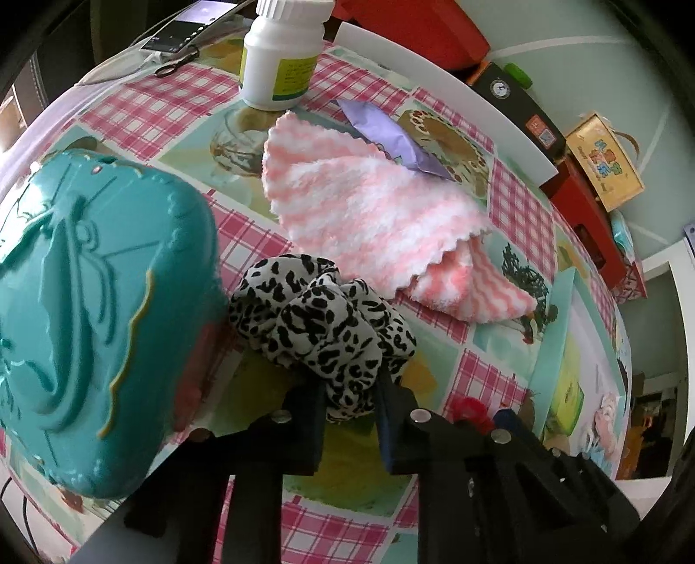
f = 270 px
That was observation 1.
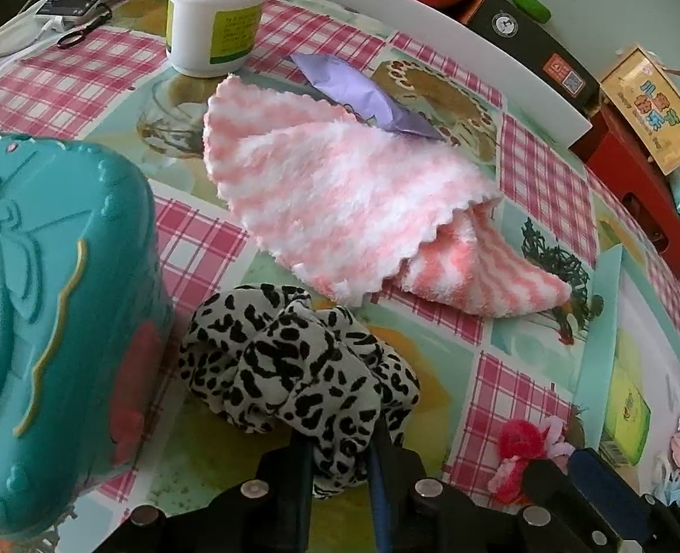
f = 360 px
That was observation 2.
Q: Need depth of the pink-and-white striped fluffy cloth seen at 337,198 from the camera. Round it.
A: Maybe 16 centimetres.
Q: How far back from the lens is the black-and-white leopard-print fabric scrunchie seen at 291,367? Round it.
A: Maybe 9 centimetres.
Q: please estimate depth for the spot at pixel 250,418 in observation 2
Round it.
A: Approximately 10 centimetres.
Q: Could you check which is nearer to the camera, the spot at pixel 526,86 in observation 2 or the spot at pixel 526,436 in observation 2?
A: The spot at pixel 526,436 in observation 2 is closer.
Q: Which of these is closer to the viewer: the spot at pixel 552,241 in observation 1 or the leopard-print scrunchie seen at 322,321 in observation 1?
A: That's the leopard-print scrunchie seen at 322,321 in observation 1.
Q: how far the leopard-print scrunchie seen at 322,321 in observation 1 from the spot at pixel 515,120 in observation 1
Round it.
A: Roughly 41 centimetres.
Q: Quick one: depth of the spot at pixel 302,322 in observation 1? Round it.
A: That's 9 centimetres.
